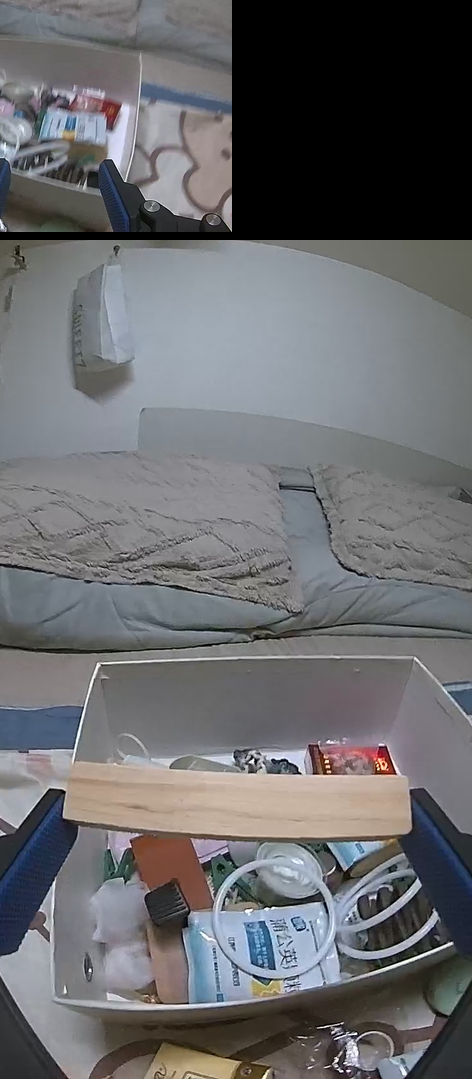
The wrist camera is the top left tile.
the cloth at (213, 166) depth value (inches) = 14.5
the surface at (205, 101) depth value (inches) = 20.2
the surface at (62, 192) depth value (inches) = 7.4
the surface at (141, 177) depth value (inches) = 12.9
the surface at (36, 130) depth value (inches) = 12.5
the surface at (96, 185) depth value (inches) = 11.3
